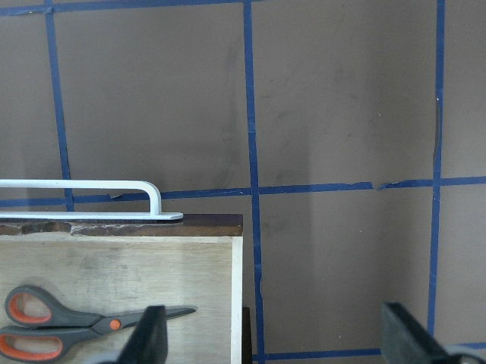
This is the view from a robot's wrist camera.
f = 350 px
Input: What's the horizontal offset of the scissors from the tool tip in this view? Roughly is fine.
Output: 8 inches left
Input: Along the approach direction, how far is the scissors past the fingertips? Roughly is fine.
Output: 7 inches
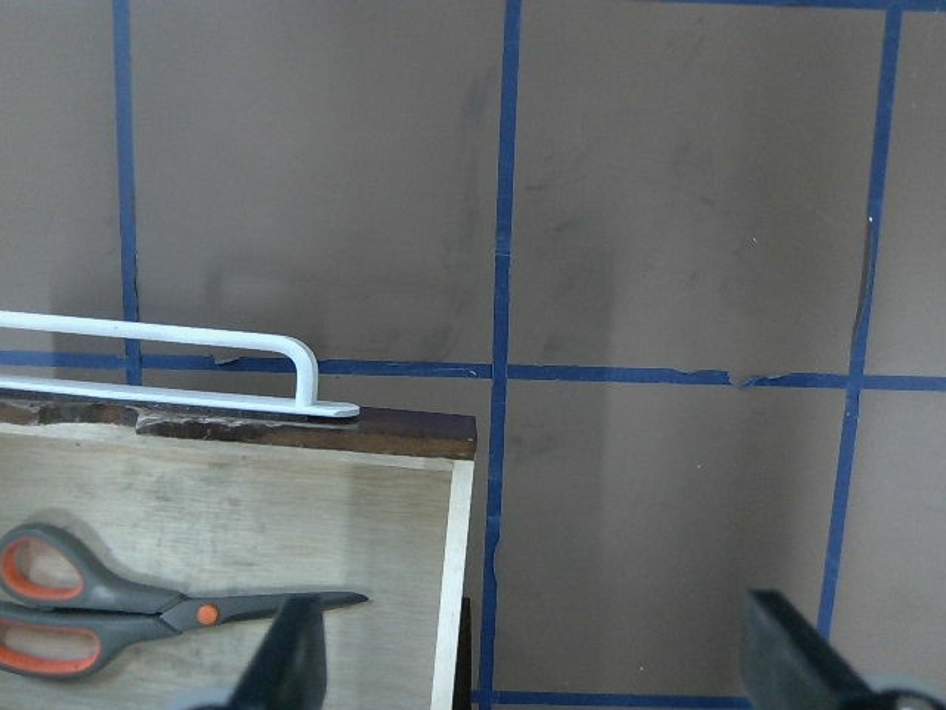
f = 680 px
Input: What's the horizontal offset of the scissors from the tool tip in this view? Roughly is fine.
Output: 8 inches left
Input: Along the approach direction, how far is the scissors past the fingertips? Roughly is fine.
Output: 7 inches
